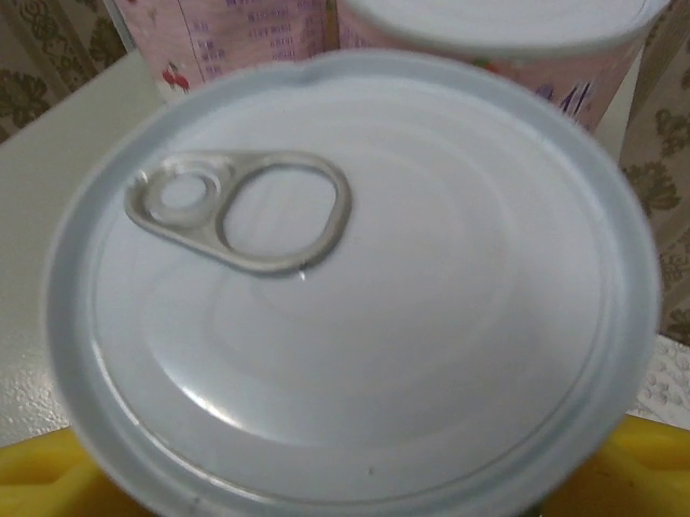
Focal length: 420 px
Question: If an object at the centre and the silver pull-tab lid seen at x=192, y=223 were listed from right to left, would the silver pull-tab lid seen at x=192, y=223 be listed before or after the centre object?
Answer: after

Question: Should the camera pan left to bring the silver pull-tab lid seen at x=192, y=223 to the centre of the shot?
Answer: yes

Question: In top-left-origin pixel coordinates, is the y of the white-lidded can seen at x=571, y=51 minus the y of the silver pull-tab lid seen at x=192, y=223 positive or negative?
Answer: negative

